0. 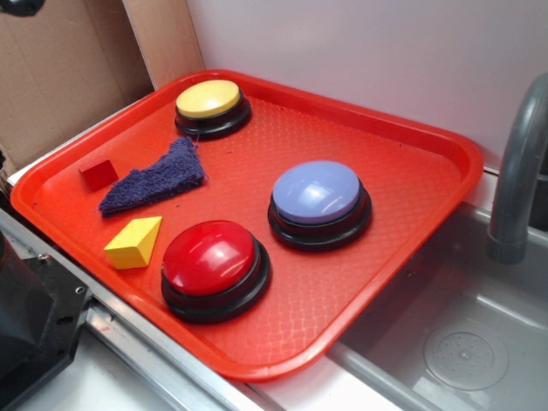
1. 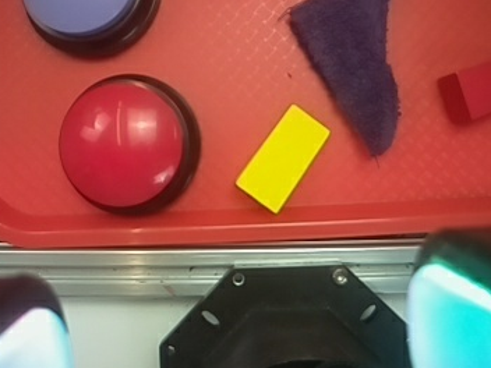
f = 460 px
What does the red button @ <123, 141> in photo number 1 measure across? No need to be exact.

Probably around 3 inches.

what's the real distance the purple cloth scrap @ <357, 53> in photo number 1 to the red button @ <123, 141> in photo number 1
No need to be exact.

Just about 6 inches.

